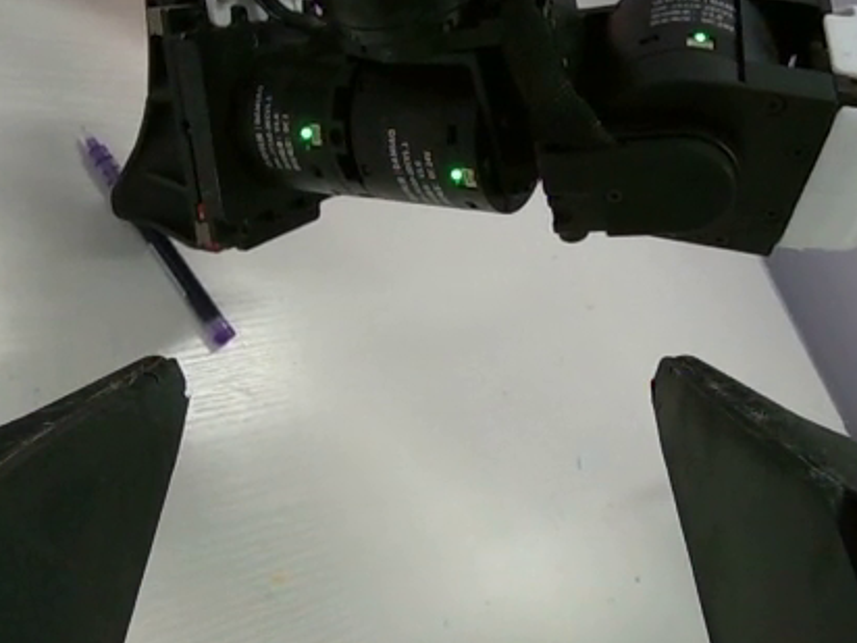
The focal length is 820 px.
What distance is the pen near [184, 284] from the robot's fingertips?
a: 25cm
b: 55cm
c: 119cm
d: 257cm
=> a
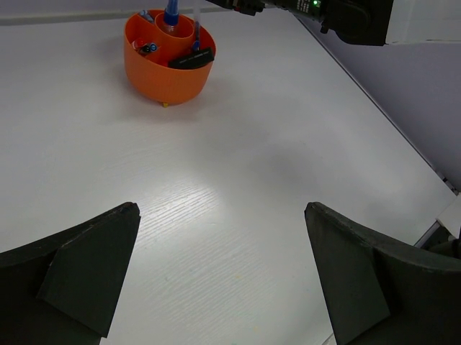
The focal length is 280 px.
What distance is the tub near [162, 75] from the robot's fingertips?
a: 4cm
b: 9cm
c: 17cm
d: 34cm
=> d
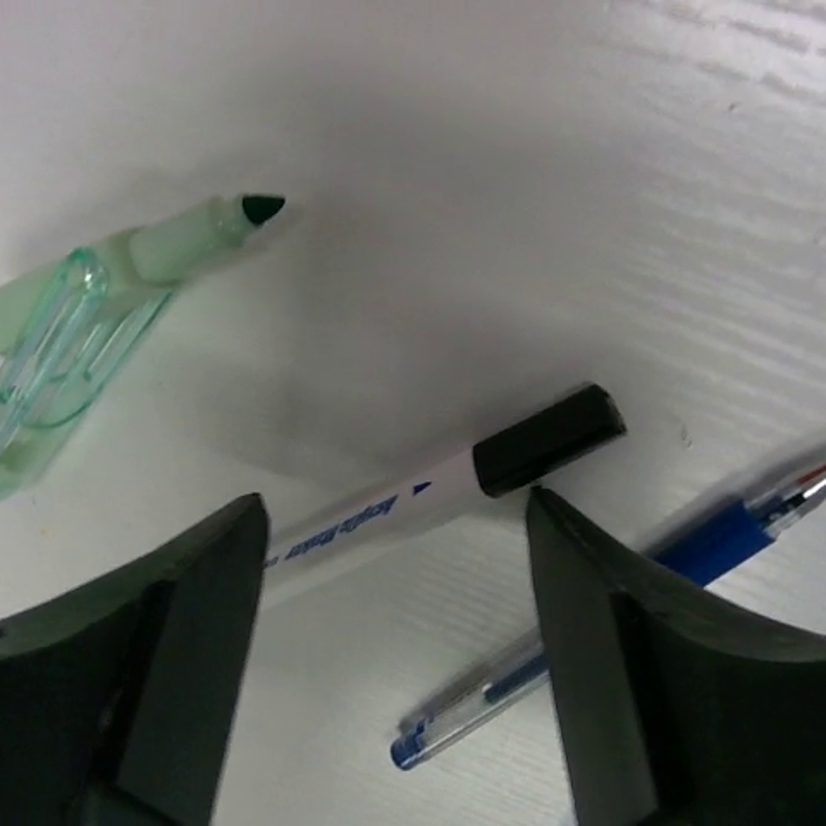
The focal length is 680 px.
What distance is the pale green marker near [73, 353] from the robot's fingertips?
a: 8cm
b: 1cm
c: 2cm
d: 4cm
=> a
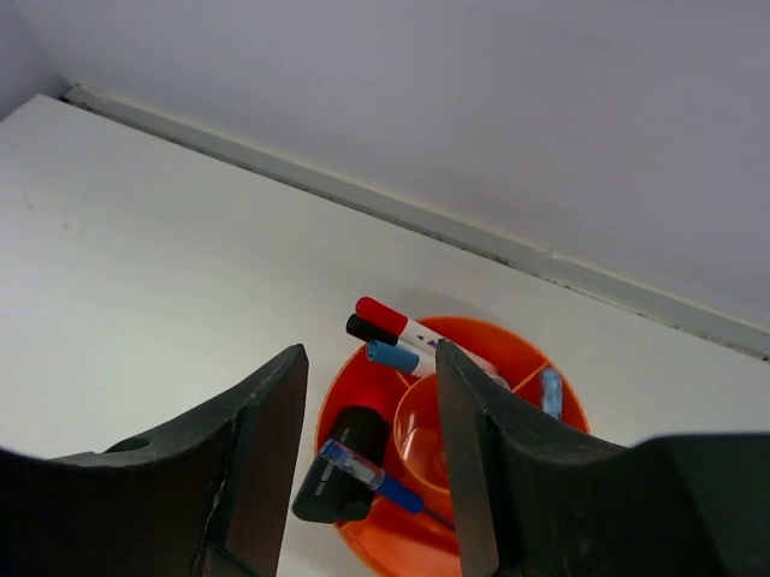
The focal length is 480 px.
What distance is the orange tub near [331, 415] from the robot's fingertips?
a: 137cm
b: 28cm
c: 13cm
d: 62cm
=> c
